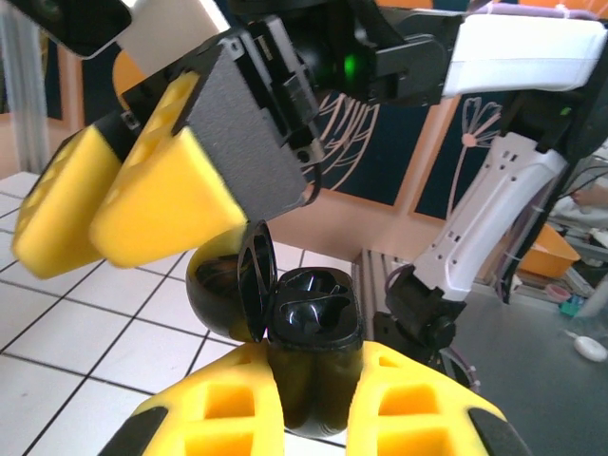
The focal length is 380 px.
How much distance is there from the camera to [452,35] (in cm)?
24.3

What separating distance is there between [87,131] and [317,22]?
15.0 cm

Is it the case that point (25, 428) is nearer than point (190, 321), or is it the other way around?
point (25, 428)

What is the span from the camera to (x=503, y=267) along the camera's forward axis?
2.478 ft

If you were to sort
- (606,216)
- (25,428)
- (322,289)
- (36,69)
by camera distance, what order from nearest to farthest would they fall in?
(322,289)
(25,428)
(36,69)
(606,216)

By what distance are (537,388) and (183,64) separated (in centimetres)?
66.0

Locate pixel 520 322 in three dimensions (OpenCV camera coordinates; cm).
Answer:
(41.5, 17.6, 71.0)

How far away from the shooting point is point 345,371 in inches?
2.86

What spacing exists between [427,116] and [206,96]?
655mm

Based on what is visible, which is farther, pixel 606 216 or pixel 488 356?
pixel 606 216

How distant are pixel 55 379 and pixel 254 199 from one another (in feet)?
1.356

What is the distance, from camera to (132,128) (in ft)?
0.560

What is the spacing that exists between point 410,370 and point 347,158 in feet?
2.252

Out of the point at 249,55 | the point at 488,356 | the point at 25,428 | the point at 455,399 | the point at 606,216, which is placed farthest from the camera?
the point at 606,216

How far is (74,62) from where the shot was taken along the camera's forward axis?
70.9 centimetres

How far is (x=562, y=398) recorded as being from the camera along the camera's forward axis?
55.7 centimetres

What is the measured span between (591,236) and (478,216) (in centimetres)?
106.3

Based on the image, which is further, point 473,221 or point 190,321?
point 190,321

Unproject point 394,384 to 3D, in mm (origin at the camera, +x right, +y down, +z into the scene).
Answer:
(17, 28, 68)

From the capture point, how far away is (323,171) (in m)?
0.753

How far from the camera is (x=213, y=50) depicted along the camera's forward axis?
0.119 m

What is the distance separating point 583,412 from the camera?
54.1 centimetres

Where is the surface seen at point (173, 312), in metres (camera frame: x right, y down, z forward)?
(-0.181, 0.115, 0.525)
